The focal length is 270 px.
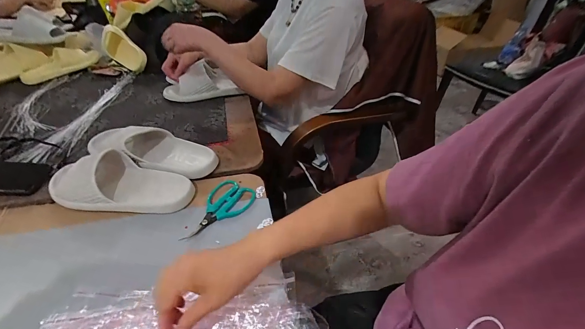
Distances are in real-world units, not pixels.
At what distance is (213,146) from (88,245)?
0.300 m

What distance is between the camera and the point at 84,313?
335 millimetres

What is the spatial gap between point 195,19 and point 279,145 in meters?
0.808

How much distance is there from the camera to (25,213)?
509mm

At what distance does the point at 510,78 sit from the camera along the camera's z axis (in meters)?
1.613

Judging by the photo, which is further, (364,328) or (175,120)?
(175,120)

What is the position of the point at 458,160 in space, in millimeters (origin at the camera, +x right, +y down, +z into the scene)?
(147, -4, 239)

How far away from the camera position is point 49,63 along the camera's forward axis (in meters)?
1.036

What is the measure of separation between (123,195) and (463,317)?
53.3cm

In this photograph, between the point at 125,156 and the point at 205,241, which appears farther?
the point at 125,156

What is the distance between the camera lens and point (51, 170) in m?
0.577

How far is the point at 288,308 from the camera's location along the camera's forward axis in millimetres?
339

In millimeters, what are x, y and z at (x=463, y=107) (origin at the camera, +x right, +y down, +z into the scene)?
(1500, -498, 2364)

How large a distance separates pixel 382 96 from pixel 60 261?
2.903ft

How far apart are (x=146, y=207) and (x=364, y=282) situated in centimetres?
94.8

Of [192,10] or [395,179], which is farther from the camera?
[192,10]

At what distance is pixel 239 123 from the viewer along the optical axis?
0.730 m

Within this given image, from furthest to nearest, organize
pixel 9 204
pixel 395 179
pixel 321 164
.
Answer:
pixel 321 164
pixel 9 204
pixel 395 179

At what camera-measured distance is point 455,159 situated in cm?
24.3

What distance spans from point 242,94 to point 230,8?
75.6 cm

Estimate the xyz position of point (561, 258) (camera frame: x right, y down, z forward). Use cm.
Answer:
(16.3, 5.7, 16.4)

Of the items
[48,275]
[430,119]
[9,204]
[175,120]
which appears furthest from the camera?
[430,119]

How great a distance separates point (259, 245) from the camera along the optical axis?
0.301 meters
